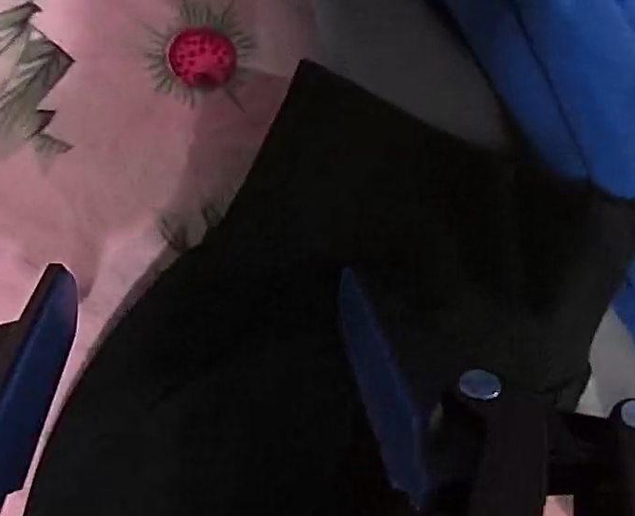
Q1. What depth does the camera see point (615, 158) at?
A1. 4.4 inches

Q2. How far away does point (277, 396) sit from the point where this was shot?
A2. 4.6 inches

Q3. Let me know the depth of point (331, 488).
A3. 4.6 inches

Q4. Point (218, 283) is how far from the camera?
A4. 4.5 inches

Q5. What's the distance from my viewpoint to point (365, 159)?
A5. 4.4 inches

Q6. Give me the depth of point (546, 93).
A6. 4.4 inches

